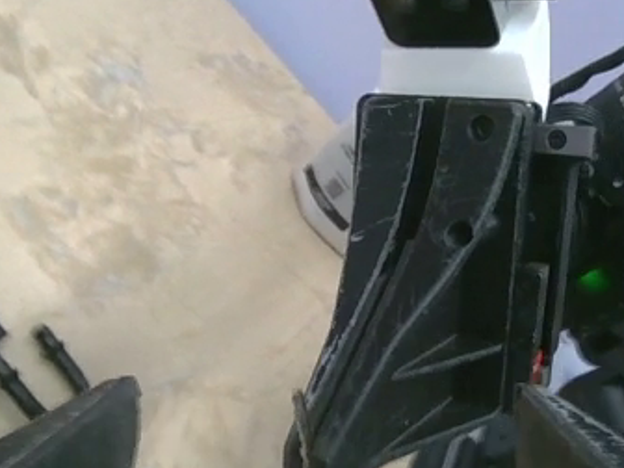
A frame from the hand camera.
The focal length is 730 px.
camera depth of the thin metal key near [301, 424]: 7.2in.
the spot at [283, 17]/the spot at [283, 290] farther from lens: The spot at [283, 17].
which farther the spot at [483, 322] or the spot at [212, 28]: The spot at [212, 28].
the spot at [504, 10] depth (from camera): 8.9in.
